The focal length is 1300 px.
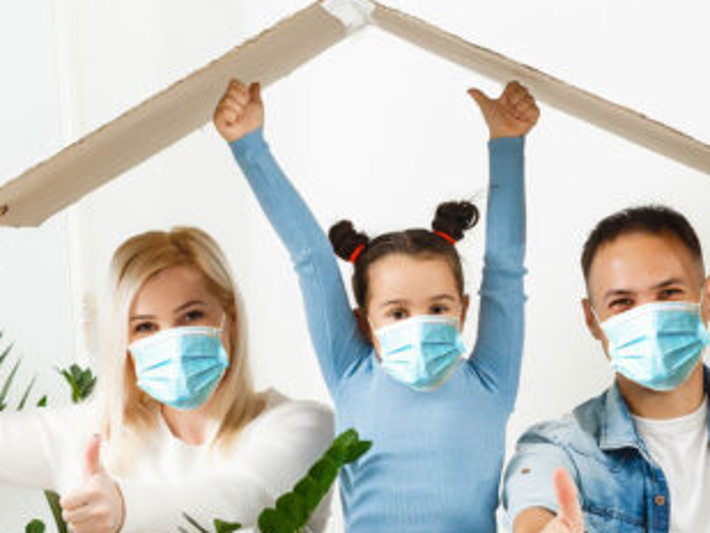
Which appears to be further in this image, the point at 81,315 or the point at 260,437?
the point at 81,315

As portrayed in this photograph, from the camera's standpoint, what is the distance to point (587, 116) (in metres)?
1.75

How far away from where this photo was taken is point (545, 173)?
2440 millimetres

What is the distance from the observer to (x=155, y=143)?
1782 mm

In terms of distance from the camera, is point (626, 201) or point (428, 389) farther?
point (626, 201)

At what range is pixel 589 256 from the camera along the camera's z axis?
5.79 feet

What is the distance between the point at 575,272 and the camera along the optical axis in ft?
7.90

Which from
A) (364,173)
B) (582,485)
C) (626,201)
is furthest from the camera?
(364,173)

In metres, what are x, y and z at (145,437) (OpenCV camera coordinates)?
(-0.29, 0.24, 1.84)

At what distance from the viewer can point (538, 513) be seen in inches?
59.6

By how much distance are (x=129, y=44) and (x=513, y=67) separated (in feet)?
5.67

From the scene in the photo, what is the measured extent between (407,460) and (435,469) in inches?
1.5

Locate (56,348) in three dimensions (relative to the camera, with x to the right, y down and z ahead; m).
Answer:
(-0.65, 0.18, 2.86)

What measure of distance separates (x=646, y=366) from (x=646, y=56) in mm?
811

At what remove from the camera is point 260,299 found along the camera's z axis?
10.1 feet

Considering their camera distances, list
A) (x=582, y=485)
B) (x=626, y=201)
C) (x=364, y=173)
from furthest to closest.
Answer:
1. (x=364, y=173)
2. (x=626, y=201)
3. (x=582, y=485)

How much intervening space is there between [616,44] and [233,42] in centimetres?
116

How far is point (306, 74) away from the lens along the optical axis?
2932mm

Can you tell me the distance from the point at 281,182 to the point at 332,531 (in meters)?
1.28

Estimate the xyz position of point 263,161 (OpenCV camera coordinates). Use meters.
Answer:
(-0.13, -0.15, 1.82)

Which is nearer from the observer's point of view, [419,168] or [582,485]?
[582,485]

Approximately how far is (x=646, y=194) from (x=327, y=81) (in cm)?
87

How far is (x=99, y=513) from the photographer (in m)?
1.46
